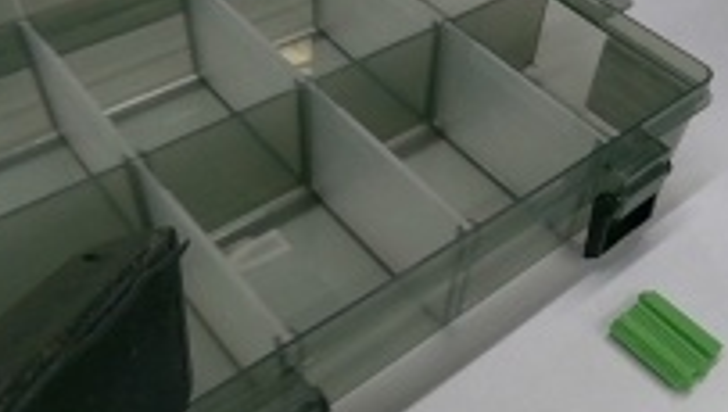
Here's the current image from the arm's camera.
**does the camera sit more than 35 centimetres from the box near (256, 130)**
No

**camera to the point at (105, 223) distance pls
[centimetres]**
Estimated at 19.0 centimetres.

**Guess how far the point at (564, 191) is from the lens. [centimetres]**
About 19.1 centimetres.

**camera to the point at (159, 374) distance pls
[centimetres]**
Close to 8.9 centimetres.

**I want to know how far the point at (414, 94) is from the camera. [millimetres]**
I'd say 241 millimetres.

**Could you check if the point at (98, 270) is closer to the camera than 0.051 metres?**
No

